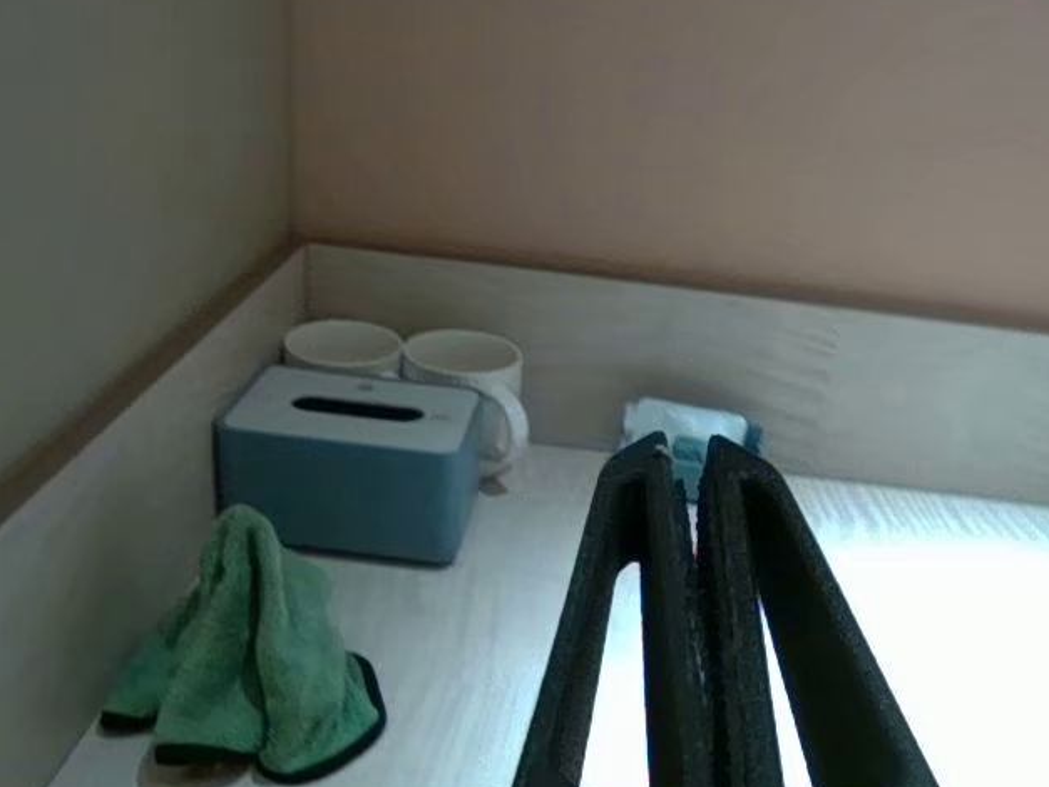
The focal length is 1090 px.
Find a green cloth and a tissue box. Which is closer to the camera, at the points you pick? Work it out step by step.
Green cloth: at (246, 687), depth ≈ 56.5 cm
Tissue box: at (343, 447), depth ≈ 69.7 cm
Comparison: 56.5 < 69.7
Closer: green cloth
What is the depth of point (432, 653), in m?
0.664
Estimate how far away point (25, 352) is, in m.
0.496
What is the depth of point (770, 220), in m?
0.846
